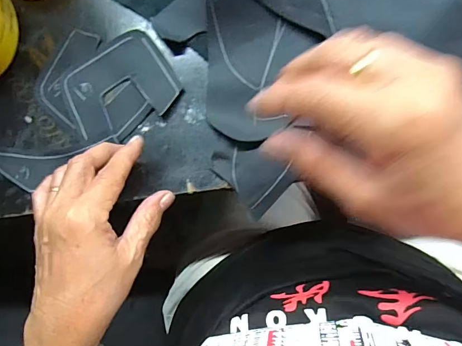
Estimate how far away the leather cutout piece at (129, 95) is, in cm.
32.2
